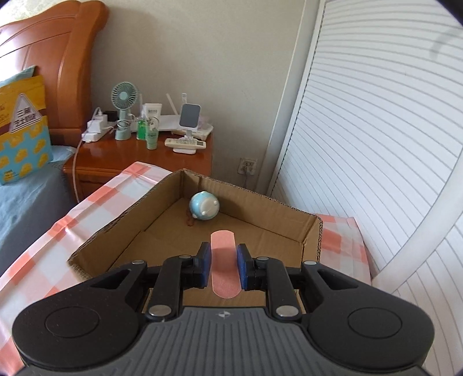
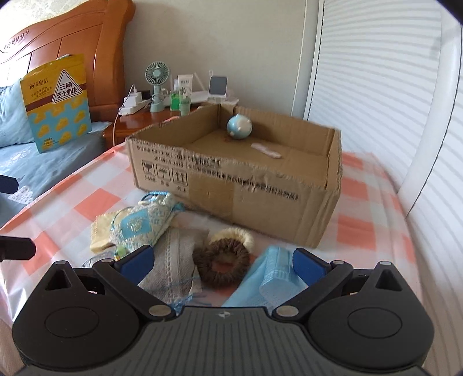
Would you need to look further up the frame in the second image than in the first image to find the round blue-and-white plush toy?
yes

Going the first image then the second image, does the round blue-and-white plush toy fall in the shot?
no

